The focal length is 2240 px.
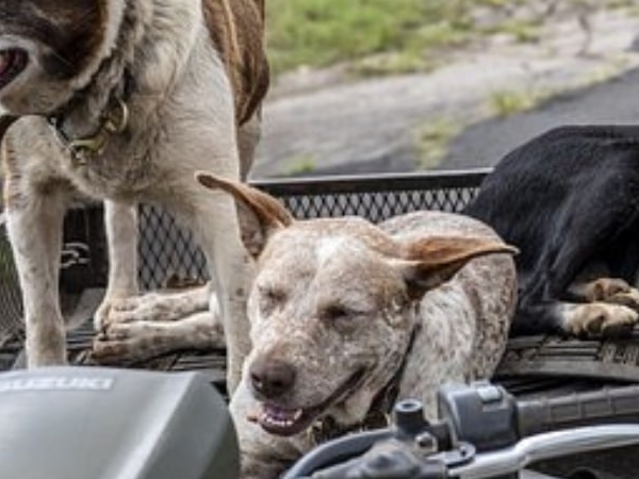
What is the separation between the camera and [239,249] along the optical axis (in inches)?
170

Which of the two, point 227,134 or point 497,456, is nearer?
point 497,456

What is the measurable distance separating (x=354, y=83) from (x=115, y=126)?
7.56 m

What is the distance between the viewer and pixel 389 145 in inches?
404

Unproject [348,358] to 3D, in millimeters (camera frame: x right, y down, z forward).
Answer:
(43, 172, 3264)

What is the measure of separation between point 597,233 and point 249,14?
0.95 m

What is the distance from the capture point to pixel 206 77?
169 inches

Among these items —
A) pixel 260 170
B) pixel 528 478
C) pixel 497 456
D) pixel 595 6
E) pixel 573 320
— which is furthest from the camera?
pixel 595 6

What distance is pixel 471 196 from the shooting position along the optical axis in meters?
4.88

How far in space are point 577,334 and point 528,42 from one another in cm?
839

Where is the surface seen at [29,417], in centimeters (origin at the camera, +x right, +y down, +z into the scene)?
(-30, 18, 232)

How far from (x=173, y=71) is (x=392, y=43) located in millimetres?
8371

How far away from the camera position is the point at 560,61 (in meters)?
11.8

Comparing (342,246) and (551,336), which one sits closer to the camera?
(342,246)

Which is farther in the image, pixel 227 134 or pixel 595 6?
pixel 595 6

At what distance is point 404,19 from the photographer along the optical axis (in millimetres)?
13008

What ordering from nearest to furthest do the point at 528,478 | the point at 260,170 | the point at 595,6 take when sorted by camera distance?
the point at 528,478
the point at 260,170
the point at 595,6

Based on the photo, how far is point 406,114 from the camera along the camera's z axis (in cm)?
1090

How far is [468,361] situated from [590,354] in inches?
18.1

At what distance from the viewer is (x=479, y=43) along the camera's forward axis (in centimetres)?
1237

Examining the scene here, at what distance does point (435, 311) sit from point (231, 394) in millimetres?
636

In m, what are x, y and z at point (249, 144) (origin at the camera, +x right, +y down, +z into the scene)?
(-0.16, -0.22, 5.16)

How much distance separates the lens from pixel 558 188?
4.57 m
